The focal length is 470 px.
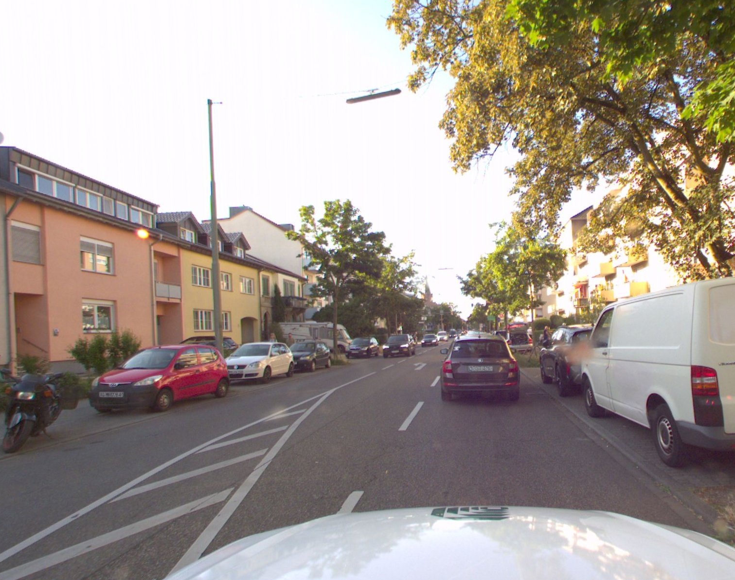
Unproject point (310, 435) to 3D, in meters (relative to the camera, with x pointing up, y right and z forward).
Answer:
(-2.20, -0.81, 7.41)

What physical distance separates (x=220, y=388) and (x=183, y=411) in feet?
6.76

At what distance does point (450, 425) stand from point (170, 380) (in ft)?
24.7

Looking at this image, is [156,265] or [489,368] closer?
[489,368]

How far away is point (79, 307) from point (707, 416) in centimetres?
2735

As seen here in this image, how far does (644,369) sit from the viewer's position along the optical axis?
16.1 ft

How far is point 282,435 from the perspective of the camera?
25.2ft

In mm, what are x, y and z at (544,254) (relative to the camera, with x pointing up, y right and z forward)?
(1506, 7530, 19001)

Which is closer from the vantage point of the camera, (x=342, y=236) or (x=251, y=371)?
(x=251, y=371)

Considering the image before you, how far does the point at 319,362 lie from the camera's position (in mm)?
23203

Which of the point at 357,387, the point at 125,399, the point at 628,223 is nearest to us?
the point at 125,399

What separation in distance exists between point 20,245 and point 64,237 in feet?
6.74

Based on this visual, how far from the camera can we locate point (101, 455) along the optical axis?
765cm

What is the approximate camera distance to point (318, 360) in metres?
23.1

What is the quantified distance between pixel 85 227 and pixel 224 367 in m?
16.2

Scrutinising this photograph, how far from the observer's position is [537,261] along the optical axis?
789 inches

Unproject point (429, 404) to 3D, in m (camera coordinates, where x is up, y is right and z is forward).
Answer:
(-2.39, 1.36, 9.75)

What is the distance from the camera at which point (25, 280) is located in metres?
23.5

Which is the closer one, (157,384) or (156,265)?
(157,384)

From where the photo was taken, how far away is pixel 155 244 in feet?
104

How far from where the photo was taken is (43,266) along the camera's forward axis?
956 inches

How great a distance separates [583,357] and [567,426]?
1423 millimetres

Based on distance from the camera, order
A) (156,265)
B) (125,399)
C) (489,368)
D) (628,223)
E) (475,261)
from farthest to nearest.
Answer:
(475,261) → (156,265) → (628,223) → (125,399) → (489,368)
